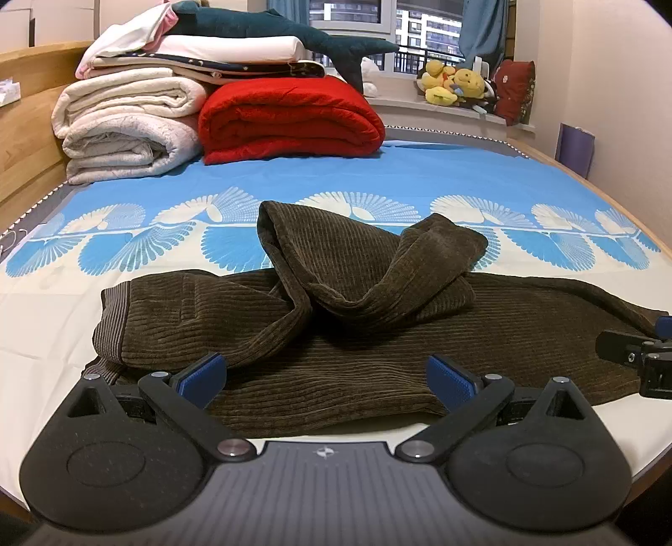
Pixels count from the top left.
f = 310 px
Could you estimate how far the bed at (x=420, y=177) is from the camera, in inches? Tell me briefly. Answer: From the lens, the bed at (x=420, y=177) is about 32.7 inches away.
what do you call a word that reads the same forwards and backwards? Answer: it's called a palindrome, like 'level'.
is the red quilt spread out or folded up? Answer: folded up
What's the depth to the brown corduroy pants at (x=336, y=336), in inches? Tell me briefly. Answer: The distance from the camera to the brown corduroy pants at (x=336, y=336) is 14.3 inches.
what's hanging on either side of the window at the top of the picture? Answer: those are blue curtains.
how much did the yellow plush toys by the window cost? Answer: i can't tell what they cost just from the photo.
